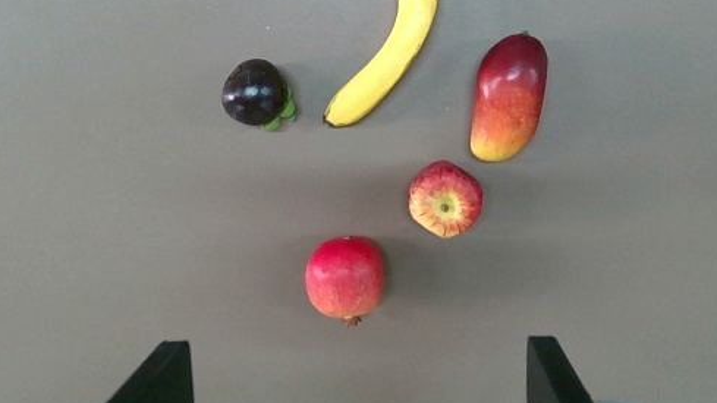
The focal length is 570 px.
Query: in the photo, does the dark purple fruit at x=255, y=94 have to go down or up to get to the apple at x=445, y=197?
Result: Down
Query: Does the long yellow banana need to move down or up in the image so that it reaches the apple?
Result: Down
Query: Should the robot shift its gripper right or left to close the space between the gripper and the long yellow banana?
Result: Left
